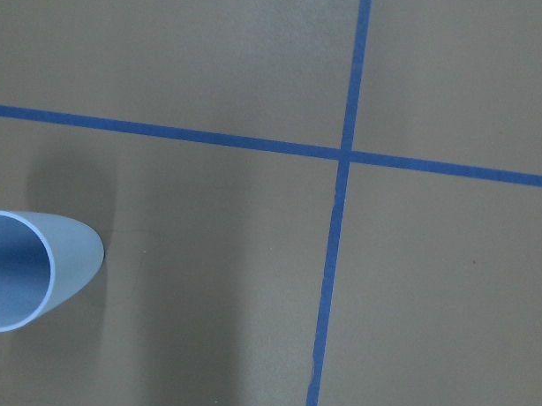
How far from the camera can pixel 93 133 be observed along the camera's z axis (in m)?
0.364

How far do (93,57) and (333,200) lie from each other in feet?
0.813

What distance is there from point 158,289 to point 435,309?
0.249m

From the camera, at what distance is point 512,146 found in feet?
1.172

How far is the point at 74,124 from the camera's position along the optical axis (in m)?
0.363

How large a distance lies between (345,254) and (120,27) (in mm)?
283

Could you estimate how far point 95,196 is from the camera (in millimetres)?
365

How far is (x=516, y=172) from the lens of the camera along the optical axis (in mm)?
357

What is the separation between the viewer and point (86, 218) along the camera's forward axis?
14.40 inches

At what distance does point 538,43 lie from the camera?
354 millimetres

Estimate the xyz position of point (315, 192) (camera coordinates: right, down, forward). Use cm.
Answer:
(4.0, -0.9, 36.2)

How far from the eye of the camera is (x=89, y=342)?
1.209 ft

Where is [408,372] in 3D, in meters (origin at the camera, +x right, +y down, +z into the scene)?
(0.123, 0.152, 0.364)

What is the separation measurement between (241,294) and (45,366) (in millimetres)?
191

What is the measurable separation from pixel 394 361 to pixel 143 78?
33.7 cm

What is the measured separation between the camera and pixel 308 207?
0.362 metres

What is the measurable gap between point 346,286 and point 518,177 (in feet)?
0.590

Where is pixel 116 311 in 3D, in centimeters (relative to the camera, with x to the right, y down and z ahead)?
(-14.0, 9.8, 36.7)
